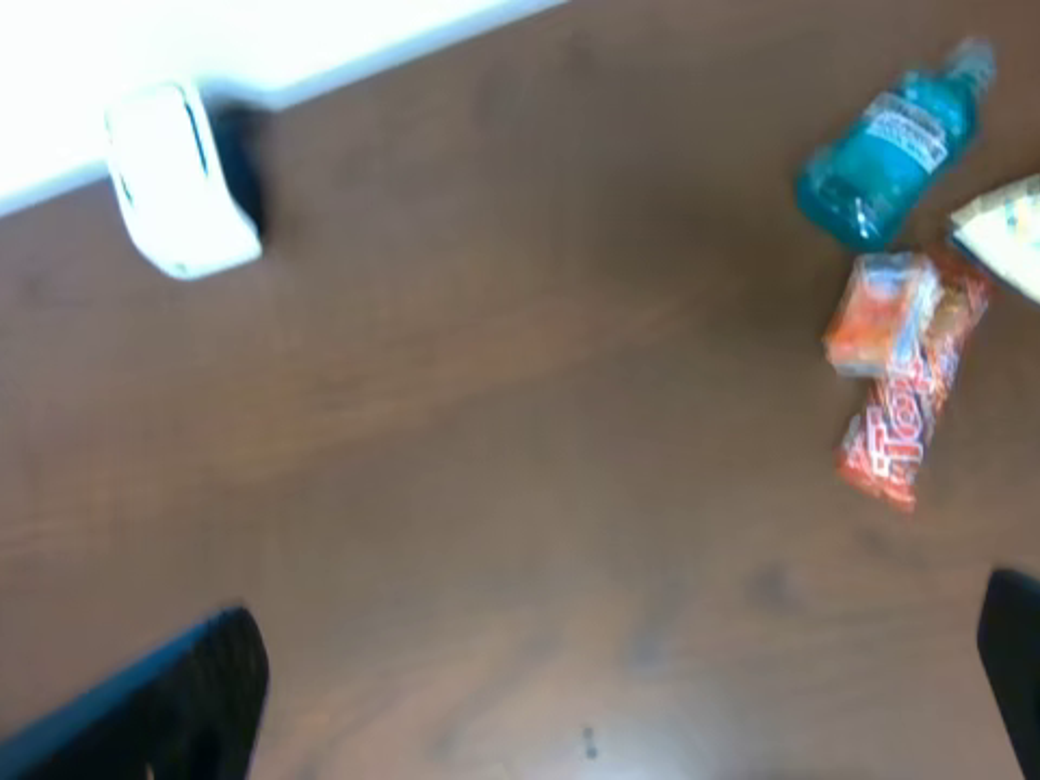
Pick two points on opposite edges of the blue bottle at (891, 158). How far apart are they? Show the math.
True span ≈ 18.0 cm
Endpoints: (821, 229), (991, 59)
Span in pixels = √((991 - 821)² + (229 - 59)²) = 240 px
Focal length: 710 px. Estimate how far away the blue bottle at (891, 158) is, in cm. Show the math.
Distance = focal length · true span / span in pixels = 710 · 18.0 / 240 = 53.2 cm
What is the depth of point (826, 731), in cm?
42.3
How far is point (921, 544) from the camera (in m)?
0.448
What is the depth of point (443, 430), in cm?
52.2
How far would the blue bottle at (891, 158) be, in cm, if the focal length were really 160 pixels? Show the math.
Distance = focal length · true span / span in pixels = 160 · 18.0 / 240 = 12.0 cm
